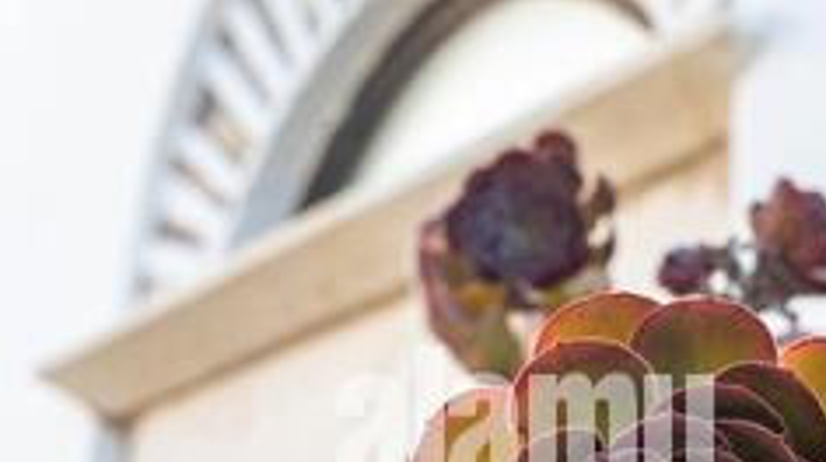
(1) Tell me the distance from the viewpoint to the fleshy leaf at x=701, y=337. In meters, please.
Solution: 1.21
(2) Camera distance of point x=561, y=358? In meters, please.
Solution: 1.20
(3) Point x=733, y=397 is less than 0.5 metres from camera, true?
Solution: No
